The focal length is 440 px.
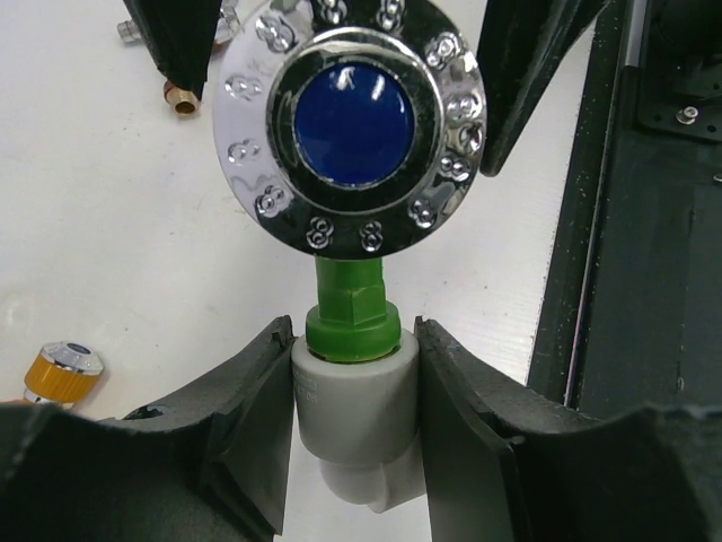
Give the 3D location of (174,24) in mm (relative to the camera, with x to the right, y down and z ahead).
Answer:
(-46, -62, 106)

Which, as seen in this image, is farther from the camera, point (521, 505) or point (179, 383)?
point (179, 383)

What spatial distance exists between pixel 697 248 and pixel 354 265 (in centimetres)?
32.0

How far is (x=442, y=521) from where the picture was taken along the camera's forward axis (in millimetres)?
106

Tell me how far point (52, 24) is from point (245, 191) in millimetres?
453

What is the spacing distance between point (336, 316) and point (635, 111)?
0.357m

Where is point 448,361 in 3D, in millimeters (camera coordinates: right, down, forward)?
(20, 19, 103)

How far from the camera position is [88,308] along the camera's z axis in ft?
1.053

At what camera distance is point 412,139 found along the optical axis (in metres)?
0.083

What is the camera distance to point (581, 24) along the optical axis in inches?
3.54

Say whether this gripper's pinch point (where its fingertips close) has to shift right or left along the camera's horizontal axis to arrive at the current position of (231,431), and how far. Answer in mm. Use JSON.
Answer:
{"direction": "left", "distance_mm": 20}

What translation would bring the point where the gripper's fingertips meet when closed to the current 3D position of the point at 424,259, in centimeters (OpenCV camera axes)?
(4.7, -3.1, 17.7)

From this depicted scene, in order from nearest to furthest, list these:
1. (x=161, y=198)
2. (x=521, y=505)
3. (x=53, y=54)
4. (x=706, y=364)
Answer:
(x=521, y=505)
(x=706, y=364)
(x=161, y=198)
(x=53, y=54)

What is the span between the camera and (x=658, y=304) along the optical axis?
12.16 inches

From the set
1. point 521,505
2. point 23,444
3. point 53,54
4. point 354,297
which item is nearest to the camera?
point 23,444

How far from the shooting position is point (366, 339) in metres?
0.113

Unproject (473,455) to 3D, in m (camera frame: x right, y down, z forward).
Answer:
(0.019, 0.031, 0.078)

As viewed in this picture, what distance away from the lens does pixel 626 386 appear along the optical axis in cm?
29.4

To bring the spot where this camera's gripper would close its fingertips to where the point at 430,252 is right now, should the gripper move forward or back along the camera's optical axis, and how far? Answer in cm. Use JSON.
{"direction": "forward", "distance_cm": 17.8}

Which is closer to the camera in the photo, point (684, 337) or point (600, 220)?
point (684, 337)

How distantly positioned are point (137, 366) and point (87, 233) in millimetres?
114

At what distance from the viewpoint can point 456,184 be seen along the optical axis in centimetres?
8.8

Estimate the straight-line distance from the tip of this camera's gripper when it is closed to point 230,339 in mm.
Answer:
189

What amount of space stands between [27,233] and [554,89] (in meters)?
0.437

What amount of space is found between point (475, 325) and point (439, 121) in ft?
0.809

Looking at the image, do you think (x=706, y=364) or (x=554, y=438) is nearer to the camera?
(x=554, y=438)

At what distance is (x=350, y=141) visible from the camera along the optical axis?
8.3 centimetres
